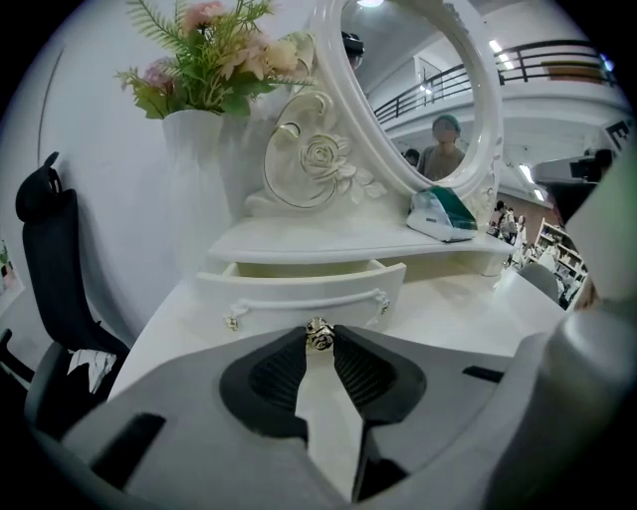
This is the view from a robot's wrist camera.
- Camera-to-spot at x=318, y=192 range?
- 0.237 metres
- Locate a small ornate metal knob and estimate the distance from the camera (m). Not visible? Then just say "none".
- x=319, y=337, 0.101 metres
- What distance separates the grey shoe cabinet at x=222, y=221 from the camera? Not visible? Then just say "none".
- none
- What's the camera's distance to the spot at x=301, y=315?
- 0.110 metres
